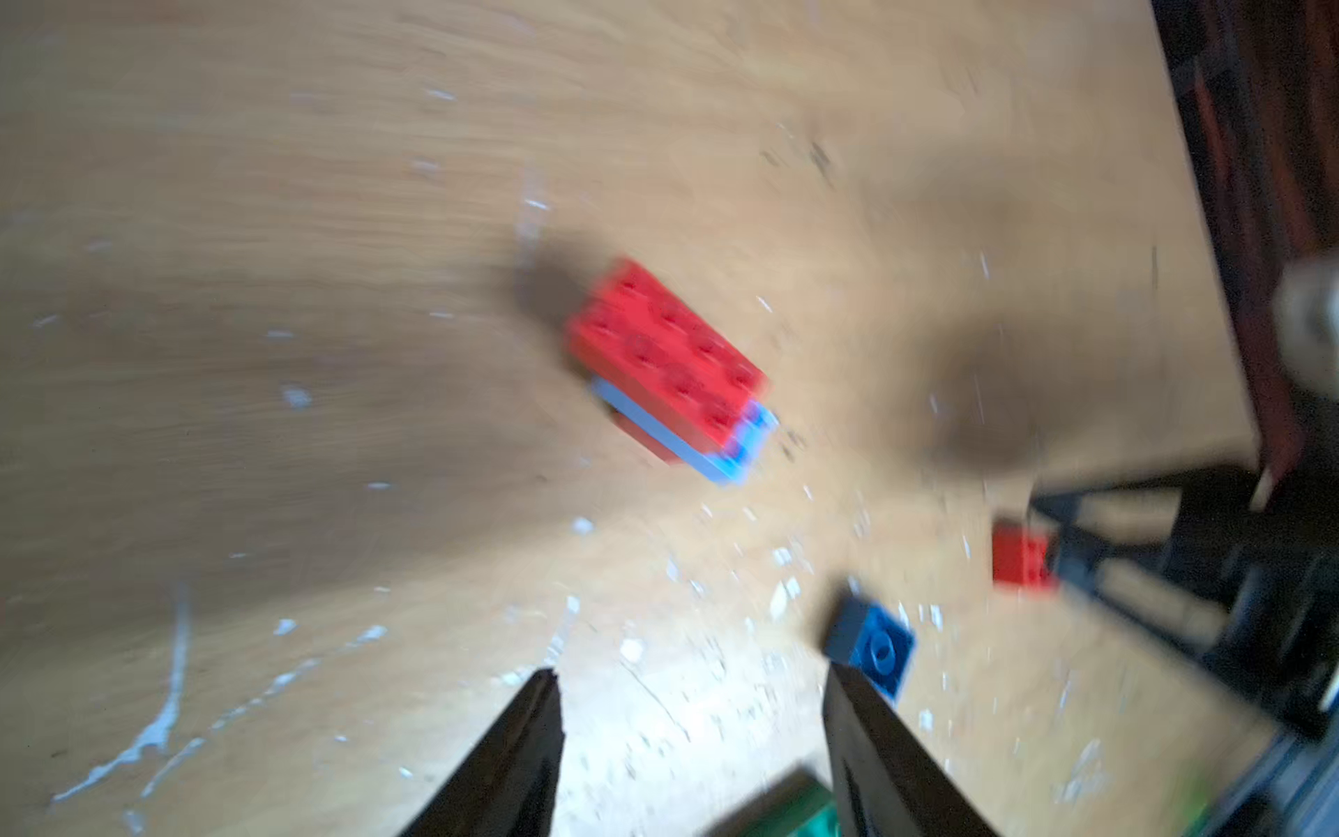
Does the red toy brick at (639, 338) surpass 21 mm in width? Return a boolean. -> true
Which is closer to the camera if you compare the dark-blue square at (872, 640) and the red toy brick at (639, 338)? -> the red toy brick
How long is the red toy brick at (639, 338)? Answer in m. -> approximately 0.061 m
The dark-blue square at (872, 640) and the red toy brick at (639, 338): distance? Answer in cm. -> approximately 17.6 cm
